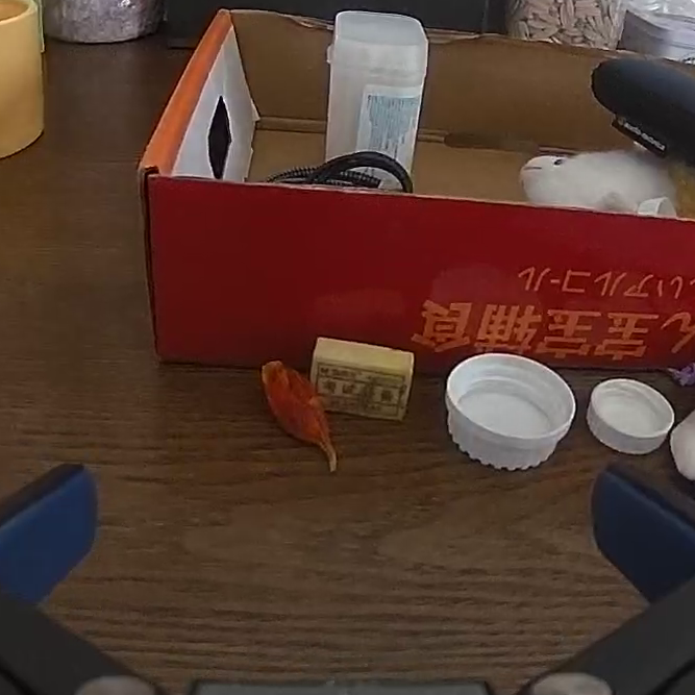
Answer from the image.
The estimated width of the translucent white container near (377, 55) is 4.2 centimetres.
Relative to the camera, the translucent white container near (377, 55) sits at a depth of 33.6 centimetres.
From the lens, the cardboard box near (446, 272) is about 24.4 centimetres away.
